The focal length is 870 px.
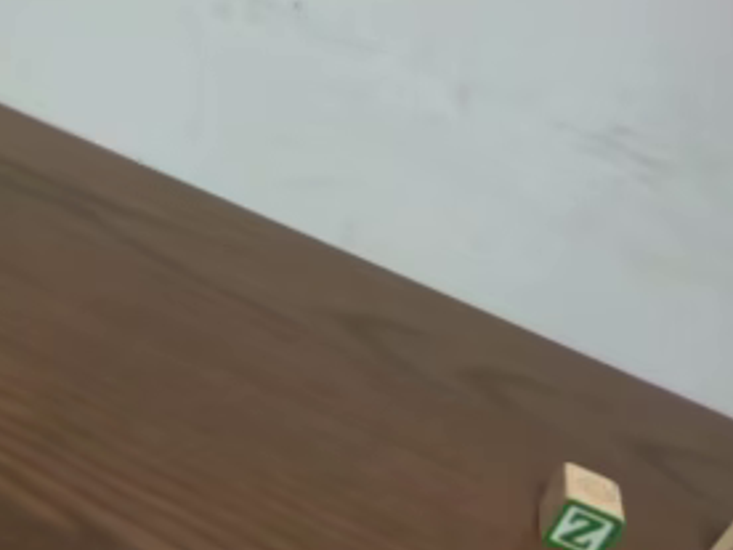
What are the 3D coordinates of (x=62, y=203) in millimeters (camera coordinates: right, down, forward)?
(-190, -44, 533)

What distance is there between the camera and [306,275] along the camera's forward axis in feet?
1.882

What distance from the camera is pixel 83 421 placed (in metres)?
0.366

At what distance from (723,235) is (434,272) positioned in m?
0.192

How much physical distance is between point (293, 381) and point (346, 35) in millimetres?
245

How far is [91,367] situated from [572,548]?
0.247 m

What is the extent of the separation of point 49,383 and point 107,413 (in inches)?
1.17

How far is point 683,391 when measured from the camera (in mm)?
626

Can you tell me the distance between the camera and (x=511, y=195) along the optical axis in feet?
1.955

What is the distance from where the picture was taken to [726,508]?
1.683 ft

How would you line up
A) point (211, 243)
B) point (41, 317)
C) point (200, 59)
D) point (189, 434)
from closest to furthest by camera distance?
point (189, 434) → point (41, 317) → point (211, 243) → point (200, 59)

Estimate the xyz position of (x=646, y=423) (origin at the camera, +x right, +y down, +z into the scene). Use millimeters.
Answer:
(182, 98, 568)

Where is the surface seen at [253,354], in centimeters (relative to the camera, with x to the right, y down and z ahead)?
(-6.2, 4.4, 46.5)

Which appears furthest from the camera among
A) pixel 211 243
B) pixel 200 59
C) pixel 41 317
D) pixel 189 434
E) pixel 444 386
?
pixel 200 59

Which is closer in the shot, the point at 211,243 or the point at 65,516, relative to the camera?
the point at 65,516

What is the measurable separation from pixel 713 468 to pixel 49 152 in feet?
1.594

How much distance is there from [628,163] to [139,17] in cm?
34.0

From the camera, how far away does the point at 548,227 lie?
600 mm

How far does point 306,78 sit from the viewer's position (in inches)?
23.25

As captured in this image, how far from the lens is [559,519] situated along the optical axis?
0.411m

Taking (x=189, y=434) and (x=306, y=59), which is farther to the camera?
(x=306, y=59)

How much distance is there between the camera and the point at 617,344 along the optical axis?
0.622 m

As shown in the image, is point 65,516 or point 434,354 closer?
point 65,516
